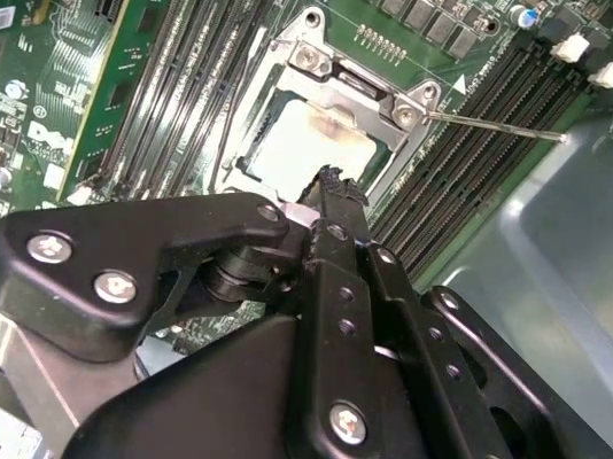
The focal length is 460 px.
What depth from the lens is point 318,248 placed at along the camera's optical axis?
0.110 m

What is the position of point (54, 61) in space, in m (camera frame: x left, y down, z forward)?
(0.101, -0.067, 0.178)

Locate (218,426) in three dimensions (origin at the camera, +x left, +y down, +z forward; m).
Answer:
(0.012, 0.026, 0.061)

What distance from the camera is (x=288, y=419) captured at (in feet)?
0.214

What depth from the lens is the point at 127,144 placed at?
0.194 metres

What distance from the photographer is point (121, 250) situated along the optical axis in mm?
76

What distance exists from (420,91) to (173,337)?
0.610ft

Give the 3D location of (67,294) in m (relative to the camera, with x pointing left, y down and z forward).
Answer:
(0.034, 0.009, 0.063)

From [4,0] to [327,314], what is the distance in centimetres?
13.8

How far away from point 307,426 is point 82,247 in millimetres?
45

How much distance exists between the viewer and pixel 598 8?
0.172 m

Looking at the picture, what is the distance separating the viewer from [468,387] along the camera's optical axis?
82 millimetres

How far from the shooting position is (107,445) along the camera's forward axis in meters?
0.052

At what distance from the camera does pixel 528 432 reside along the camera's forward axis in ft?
0.304

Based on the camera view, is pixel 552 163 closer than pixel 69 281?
No

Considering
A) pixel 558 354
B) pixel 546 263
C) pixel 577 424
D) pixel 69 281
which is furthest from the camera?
pixel 546 263

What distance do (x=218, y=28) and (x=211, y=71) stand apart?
0.017 metres

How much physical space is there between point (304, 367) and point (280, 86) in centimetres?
13.5

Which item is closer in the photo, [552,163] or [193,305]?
[193,305]

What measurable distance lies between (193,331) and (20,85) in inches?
5.85

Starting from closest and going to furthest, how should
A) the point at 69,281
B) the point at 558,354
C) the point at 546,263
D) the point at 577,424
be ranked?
the point at 69,281 < the point at 577,424 < the point at 558,354 < the point at 546,263

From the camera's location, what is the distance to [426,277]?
0.238 meters

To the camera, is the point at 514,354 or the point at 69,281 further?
the point at 514,354
